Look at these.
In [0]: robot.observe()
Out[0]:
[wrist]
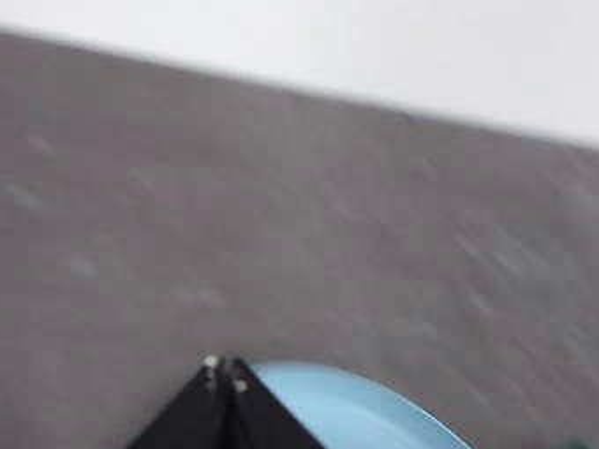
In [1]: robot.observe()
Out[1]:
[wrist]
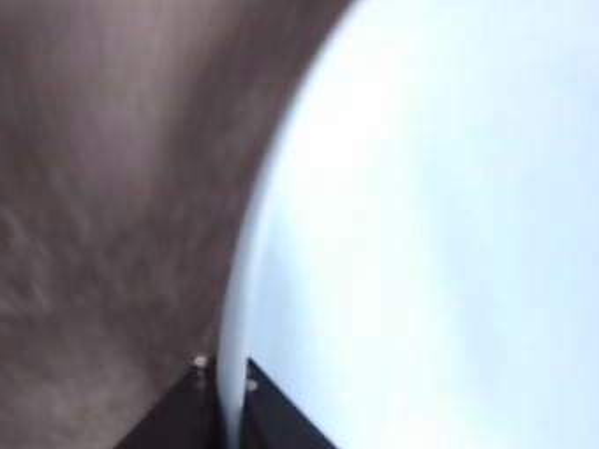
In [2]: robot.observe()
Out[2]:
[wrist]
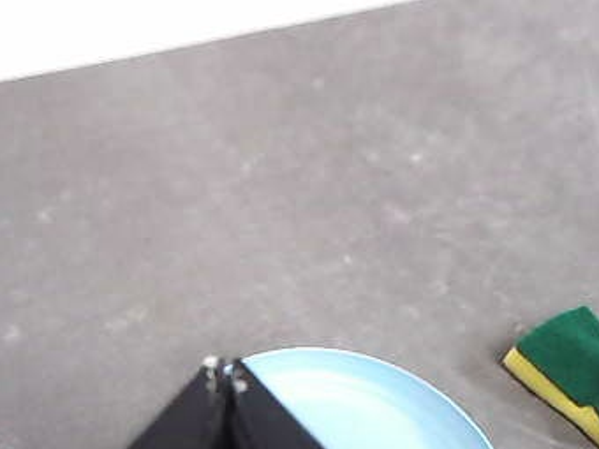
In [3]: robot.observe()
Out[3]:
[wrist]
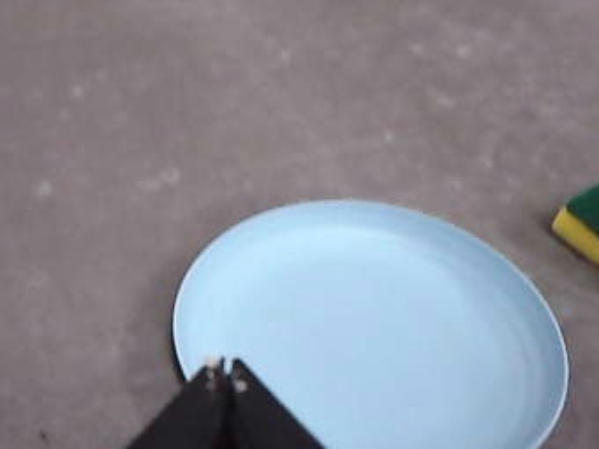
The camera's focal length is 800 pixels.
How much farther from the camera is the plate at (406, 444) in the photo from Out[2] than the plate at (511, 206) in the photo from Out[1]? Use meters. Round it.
0.30 meters
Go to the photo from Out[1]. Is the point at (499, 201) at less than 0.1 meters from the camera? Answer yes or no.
No
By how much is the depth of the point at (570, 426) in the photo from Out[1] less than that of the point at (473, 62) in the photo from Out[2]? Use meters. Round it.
0.70 meters
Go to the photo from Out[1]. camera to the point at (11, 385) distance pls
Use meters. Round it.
0.17 meters
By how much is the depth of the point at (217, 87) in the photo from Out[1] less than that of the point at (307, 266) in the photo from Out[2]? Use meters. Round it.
0.42 meters
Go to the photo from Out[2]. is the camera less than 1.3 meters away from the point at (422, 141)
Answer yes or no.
Yes
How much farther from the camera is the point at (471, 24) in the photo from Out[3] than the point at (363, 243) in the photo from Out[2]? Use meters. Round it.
0.12 meters
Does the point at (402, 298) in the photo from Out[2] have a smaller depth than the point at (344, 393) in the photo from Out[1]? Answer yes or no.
No
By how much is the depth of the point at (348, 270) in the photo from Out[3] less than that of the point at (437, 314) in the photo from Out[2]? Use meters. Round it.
0.11 meters
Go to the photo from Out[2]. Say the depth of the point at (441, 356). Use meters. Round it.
0.56 meters
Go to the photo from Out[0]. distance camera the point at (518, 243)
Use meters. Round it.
0.75 meters
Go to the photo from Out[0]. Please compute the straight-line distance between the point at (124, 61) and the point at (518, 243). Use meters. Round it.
0.41 meters
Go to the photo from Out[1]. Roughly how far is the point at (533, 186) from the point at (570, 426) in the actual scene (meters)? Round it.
0.06 meters
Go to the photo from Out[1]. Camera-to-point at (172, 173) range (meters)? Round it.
0.19 meters
